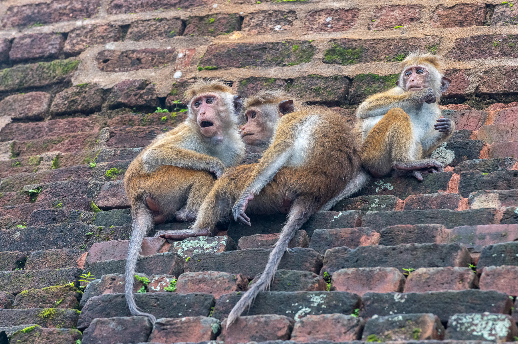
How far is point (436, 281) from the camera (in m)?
6.414
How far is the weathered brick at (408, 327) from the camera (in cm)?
559.4
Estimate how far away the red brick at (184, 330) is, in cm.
657.0
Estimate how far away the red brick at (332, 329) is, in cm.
599.2
